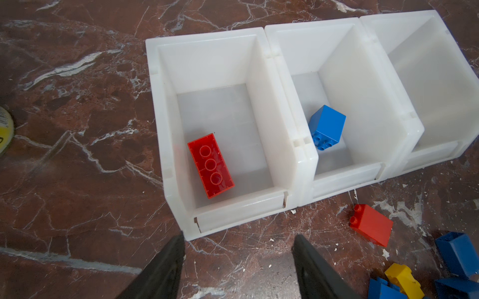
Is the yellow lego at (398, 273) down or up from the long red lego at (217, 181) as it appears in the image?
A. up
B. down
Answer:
B
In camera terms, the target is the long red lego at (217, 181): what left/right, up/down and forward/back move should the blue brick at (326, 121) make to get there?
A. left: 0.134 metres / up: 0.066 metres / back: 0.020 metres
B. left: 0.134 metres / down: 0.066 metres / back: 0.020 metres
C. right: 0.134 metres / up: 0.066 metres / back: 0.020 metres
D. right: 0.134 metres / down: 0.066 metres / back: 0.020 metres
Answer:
B
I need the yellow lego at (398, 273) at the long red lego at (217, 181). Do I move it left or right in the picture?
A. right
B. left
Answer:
B
